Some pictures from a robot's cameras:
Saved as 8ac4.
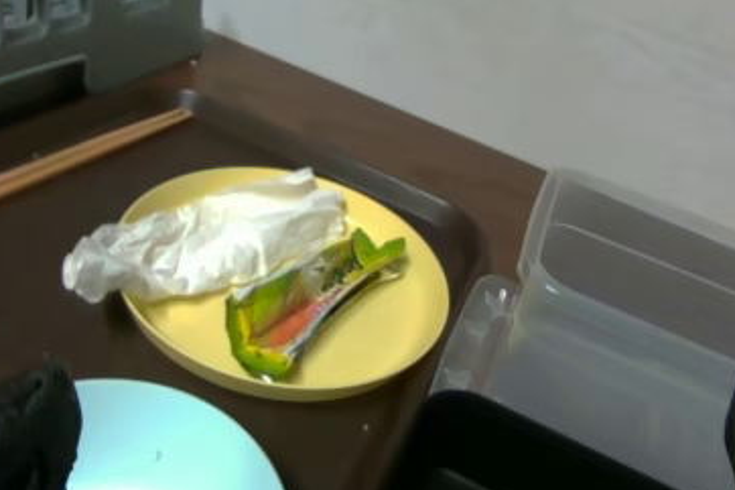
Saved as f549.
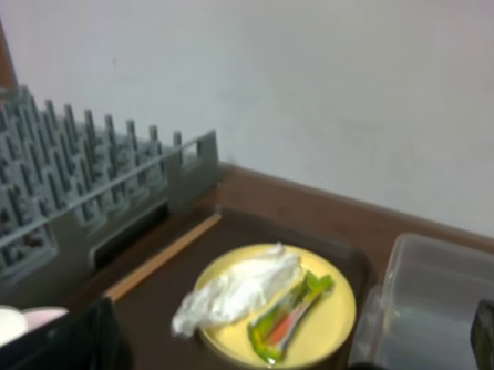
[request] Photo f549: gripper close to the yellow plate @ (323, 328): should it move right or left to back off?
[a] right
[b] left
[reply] [b]
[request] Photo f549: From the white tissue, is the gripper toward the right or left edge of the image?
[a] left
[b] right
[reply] [b]
